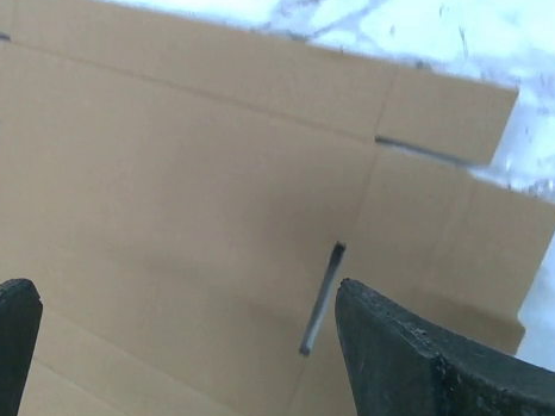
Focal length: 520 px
approach-axis distance from the gripper tips to the cardboard near <149, 165> (millimeters): 101
